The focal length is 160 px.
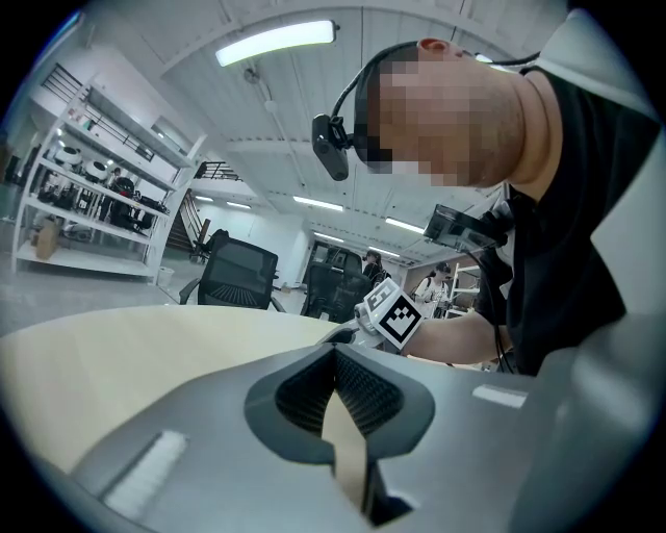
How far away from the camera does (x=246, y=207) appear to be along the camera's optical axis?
455.3cm

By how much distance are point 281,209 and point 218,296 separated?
4507mm

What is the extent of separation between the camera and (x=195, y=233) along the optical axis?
417.9 cm

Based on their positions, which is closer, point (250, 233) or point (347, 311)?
point (347, 311)

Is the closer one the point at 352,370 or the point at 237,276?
the point at 352,370

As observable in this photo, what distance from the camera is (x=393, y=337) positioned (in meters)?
0.20

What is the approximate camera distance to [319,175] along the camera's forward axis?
3.23 m

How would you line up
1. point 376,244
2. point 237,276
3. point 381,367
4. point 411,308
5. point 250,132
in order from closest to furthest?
point 381,367 < point 411,308 < point 237,276 < point 250,132 < point 376,244

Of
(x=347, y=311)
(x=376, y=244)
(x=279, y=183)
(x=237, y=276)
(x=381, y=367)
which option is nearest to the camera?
(x=381, y=367)

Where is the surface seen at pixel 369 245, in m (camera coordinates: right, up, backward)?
(1.240, 0.670, -5.071)

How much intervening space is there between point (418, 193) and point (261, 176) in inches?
158.84

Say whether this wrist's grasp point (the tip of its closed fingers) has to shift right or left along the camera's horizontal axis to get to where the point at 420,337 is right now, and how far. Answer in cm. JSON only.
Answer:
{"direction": "right", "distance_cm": 14.0}

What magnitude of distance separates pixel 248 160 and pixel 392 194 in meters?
3.54

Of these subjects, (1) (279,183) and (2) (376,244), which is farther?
(2) (376,244)

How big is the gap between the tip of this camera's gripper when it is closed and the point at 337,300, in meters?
1.19

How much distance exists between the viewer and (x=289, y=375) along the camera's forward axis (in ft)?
0.22

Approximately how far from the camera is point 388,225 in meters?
4.29

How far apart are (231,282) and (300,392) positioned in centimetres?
110.6

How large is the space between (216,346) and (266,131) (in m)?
3.29

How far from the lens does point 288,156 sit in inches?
109.86

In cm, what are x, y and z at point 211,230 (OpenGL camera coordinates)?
(-387.0, 112.1, -425.9)

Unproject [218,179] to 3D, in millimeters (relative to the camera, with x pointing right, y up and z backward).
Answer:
(-3707, 2791, -4054)

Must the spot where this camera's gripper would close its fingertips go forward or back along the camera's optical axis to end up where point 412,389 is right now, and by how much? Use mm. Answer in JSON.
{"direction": "back", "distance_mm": 52}

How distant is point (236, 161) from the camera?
2.93m

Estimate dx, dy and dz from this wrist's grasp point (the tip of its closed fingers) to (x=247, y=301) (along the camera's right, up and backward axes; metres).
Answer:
(-0.599, -0.197, -0.889)

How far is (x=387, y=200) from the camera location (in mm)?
3336

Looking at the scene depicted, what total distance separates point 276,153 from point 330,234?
9.651ft
